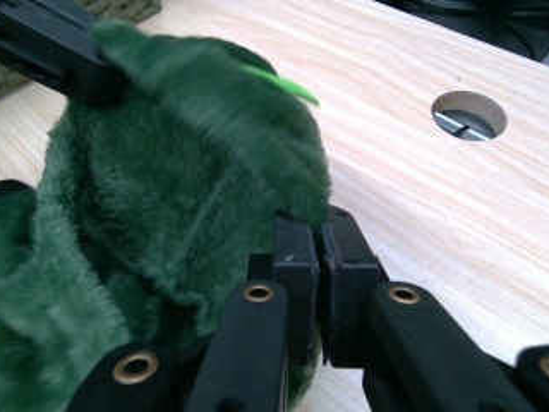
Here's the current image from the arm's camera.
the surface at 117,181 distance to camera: 14 centimeters
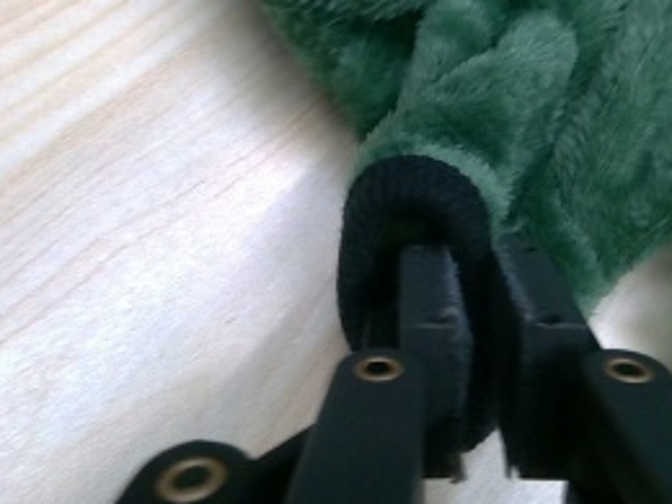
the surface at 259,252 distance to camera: 12 centimeters
